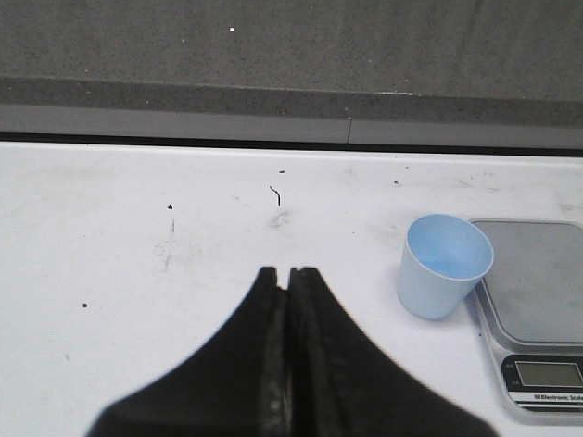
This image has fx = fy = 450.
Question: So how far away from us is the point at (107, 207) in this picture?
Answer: 0.521 meters

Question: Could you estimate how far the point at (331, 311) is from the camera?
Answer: 0.099 meters

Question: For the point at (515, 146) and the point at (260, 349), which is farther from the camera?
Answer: the point at (515, 146)

